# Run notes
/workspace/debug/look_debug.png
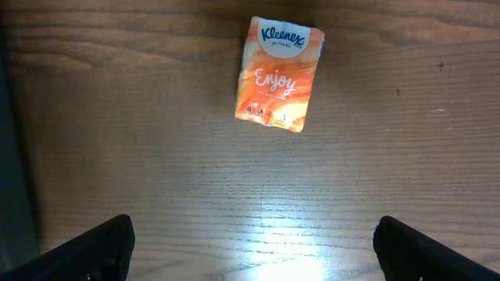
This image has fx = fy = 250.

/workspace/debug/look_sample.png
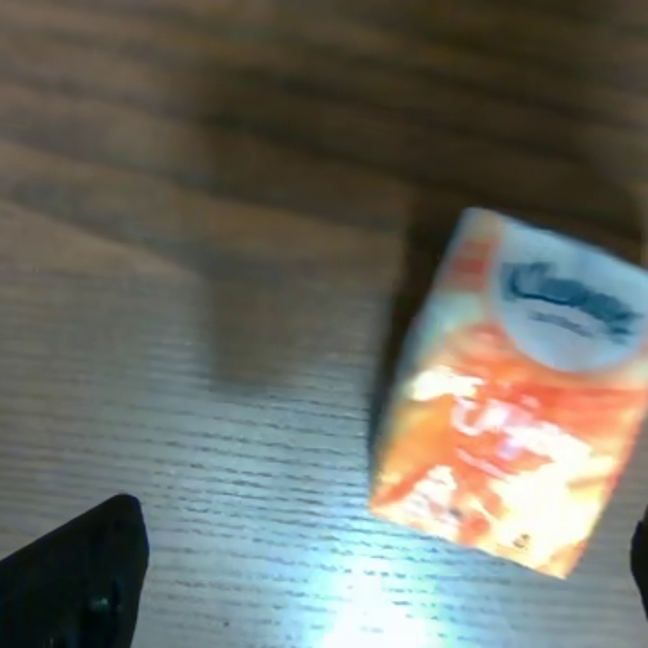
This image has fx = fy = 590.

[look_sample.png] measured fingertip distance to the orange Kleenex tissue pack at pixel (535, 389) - 2in
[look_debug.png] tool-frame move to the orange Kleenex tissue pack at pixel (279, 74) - 1in right; 1in up; 4in forward
